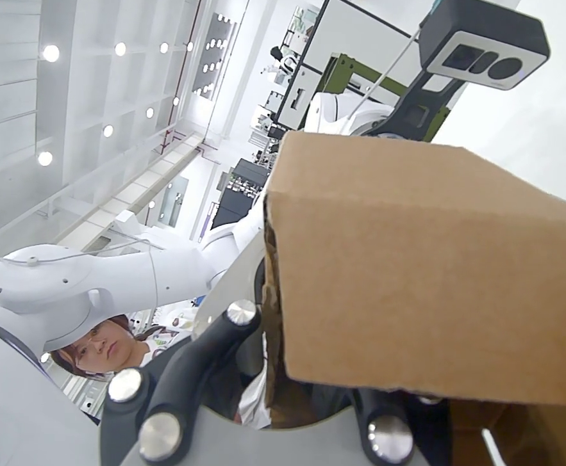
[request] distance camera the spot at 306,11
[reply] 5.2m
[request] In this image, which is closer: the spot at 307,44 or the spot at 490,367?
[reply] the spot at 490,367
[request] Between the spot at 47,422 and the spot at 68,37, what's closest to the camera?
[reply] the spot at 47,422
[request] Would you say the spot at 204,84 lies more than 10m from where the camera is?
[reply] no
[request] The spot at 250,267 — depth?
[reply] 0.1m
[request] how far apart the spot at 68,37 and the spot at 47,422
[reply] 5.2m
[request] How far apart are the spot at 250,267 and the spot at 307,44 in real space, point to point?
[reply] 1.6m
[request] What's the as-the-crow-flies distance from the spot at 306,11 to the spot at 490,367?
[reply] 6.6m
